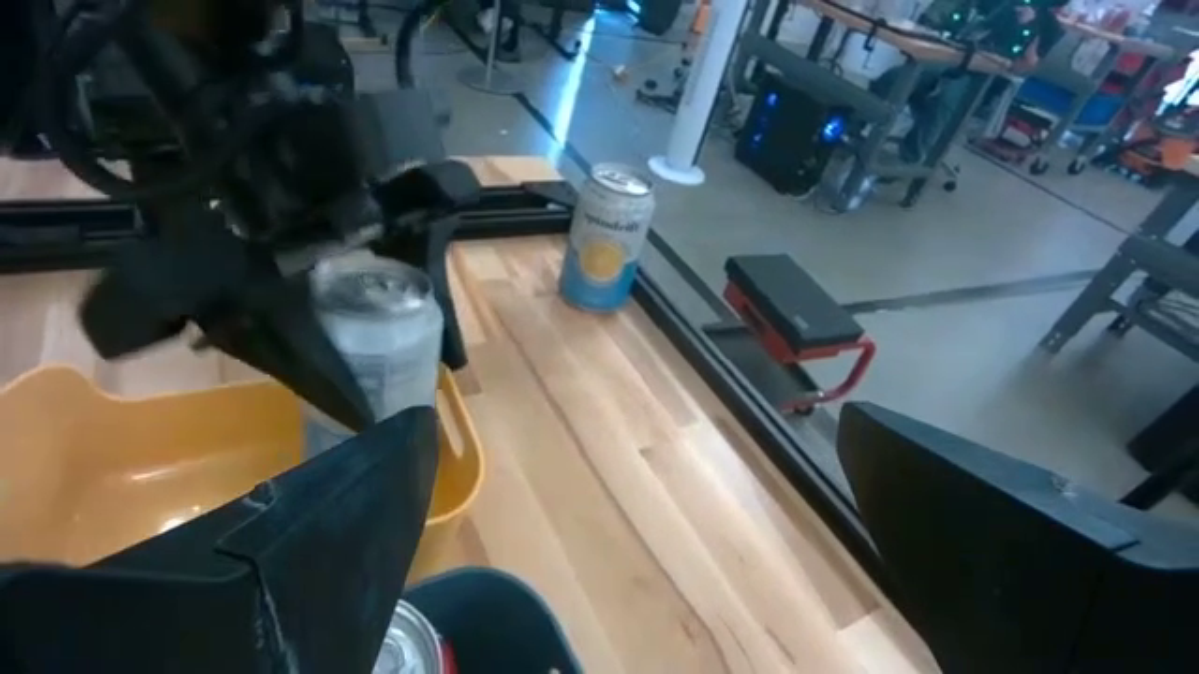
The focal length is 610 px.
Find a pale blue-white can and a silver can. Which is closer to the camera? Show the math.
Pale blue-white can: at (613, 212), depth ≈ 49.3 cm
Silver can: at (381, 317), depth ≈ 26.7 cm
Comparison: 26.7 < 49.3
Closer to the camera: silver can
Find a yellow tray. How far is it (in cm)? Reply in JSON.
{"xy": [118, 467], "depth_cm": 32.7}
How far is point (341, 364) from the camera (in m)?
0.256
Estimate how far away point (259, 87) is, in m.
0.247
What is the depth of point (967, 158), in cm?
458.6
